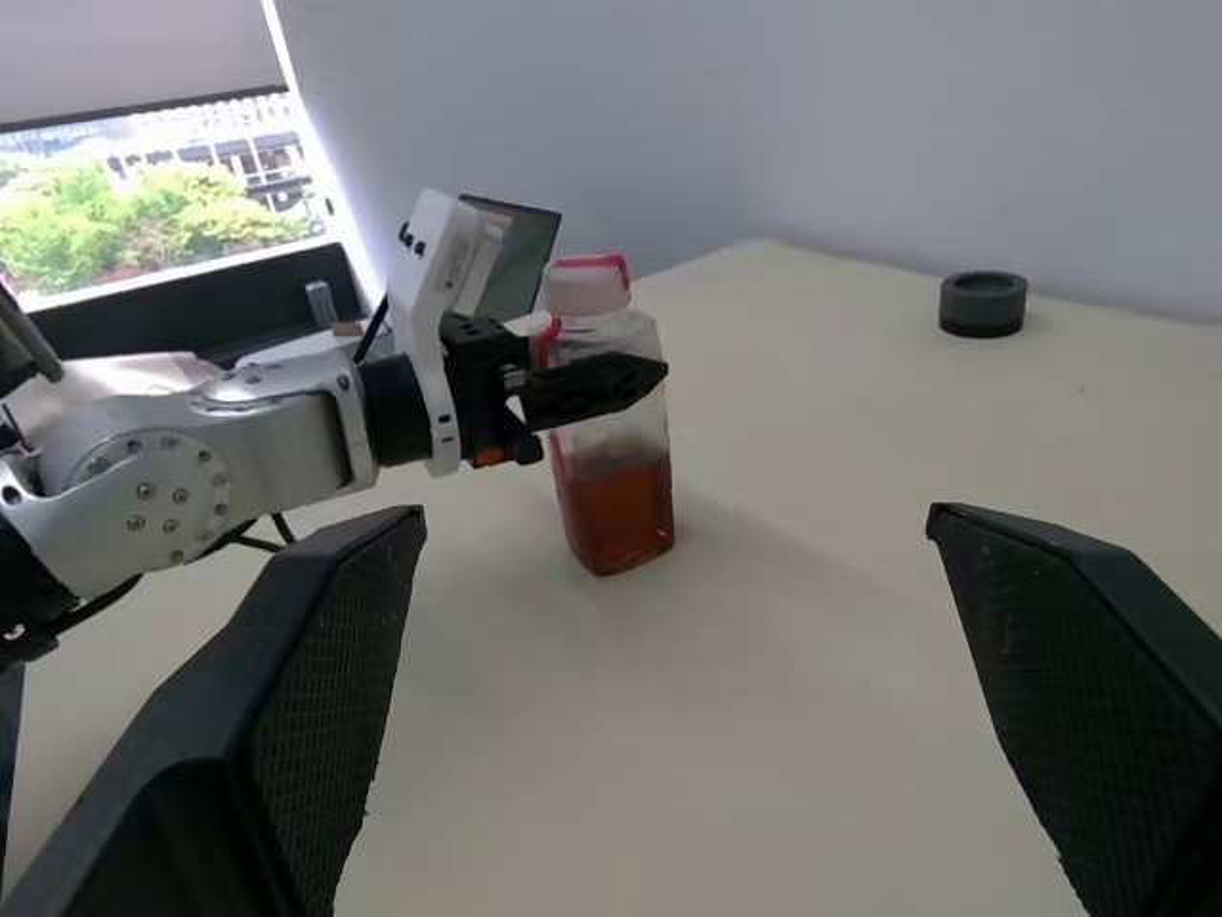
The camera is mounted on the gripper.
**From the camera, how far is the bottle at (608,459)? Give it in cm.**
Roughly 36.4 centimetres.

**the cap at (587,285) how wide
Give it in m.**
0.039 metres

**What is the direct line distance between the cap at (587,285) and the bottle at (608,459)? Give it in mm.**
My estimate is 83 millimetres.

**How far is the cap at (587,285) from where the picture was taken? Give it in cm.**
Roughly 34.1 centimetres.

